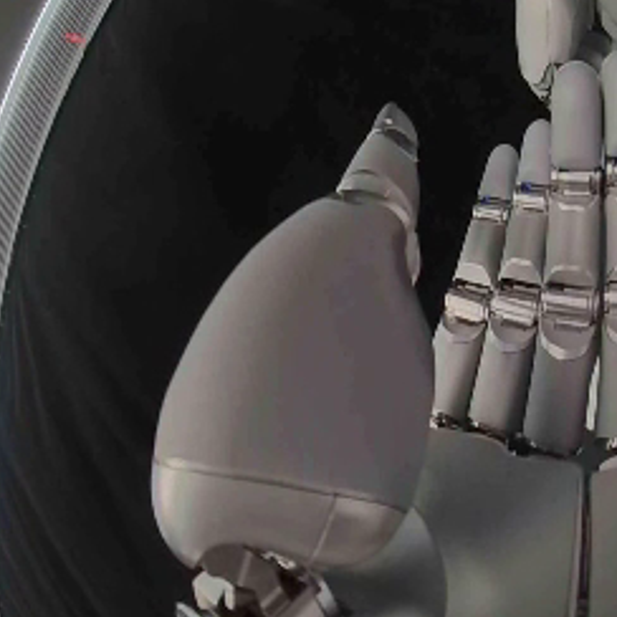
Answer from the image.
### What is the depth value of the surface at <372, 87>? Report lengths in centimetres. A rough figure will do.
About 62 centimetres.

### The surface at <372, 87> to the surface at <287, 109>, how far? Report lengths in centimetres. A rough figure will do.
Roughly 19 centimetres.

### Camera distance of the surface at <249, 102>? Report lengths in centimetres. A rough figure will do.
Somewhere near 74 centimetres.

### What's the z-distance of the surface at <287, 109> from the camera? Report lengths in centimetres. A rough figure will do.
70 centimetres.

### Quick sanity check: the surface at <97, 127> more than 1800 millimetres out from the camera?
no

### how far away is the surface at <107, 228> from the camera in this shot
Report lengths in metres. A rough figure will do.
Maybe 0.91 metres.

